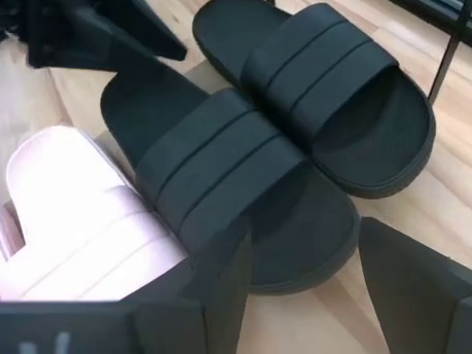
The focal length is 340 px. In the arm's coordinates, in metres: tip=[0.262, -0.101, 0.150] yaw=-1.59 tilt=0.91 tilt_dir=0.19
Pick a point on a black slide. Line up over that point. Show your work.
Black slide: at (222, 170)
Going straight down, the gripper lands at: (350, 305)
Gap right in the picture ≈ -0.061 m
Gap up in the picture ≈ 0.063 m
Picture right, in the arm's axes = (cos(yaw), sin(yaw)) = (cos(-1.59), sin(-1.59)) = (-0.019, -1.000)
Picture up, in the arm's axes = (-sin(yaw), cos(yaw)) = (1.000, -0.019)
Move = gap right × picture right + gap up × picture up = -0.061 × (-0.019, -1.000) + 0.063 × (1.000, -0.019) = (0.064, 0.060) m
Goal = tip + move = (0.262, -0.101) + (0.064, 0.060) = (0.326, -0.041) m
Distance to move = √(0.064² + 0.060²) = 0.088 m
Lined up to begin with (within 0.02 m)? 0.088 ≥ 0.02, so no
